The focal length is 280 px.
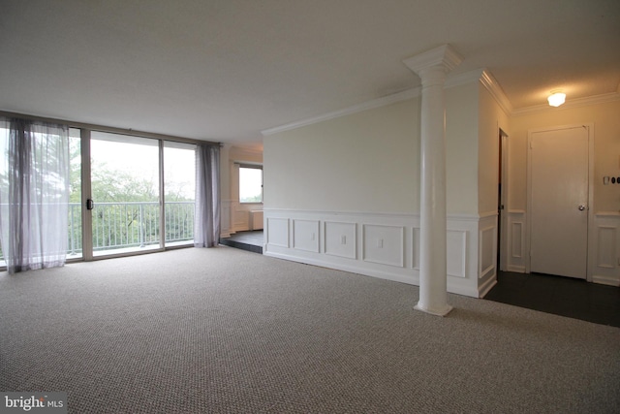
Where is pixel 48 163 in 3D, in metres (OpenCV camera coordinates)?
(-4.17, -0.70, 4.48)

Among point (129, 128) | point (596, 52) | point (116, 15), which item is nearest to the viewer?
point (116, 15)

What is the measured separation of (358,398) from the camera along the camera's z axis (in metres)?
1.56

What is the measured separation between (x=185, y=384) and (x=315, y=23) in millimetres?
2636

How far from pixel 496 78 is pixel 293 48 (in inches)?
90.0

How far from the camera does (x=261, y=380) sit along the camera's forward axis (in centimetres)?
171

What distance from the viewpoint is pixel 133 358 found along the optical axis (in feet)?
6.43

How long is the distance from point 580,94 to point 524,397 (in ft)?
12.6

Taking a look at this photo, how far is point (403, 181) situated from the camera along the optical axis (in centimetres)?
359

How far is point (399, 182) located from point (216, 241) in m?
4.60

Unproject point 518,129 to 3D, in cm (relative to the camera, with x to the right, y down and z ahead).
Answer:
(307, -114, 413)

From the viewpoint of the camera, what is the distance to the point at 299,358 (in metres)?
1.94

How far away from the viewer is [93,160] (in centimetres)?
507

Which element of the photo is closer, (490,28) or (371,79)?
(490,28)

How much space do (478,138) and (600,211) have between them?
7.10 ft

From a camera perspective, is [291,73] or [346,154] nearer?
[291,73]

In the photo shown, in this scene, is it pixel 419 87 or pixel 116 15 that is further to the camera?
pixel 419 87

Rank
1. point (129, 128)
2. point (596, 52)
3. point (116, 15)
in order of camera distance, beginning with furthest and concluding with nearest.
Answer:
point (129, 128)
point (596, 52)
point (116, 15)

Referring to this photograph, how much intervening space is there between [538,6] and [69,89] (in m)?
4.68

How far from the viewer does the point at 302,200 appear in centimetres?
488

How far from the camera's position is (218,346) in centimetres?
210

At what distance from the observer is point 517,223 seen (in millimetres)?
4164

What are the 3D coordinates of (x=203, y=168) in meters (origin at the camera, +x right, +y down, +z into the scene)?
(-2.39, -0.87, 6.34)
